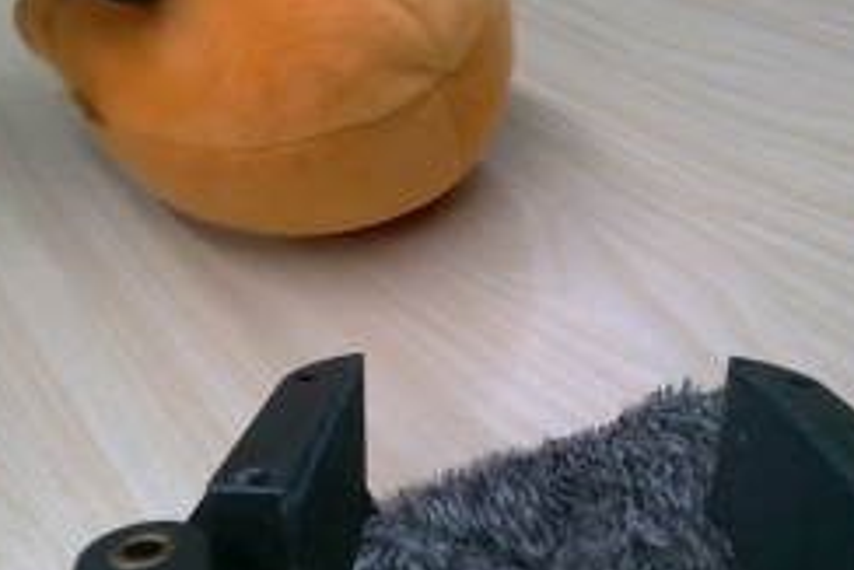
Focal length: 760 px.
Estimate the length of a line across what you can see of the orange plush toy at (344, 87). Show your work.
True span ≈ 13.9 cm
Edges: (68, 87), (505, 87)
Span in pixels = 505 − 68 = 437 px
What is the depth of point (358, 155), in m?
0.210
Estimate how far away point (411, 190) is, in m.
0.225
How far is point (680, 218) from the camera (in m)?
0.240
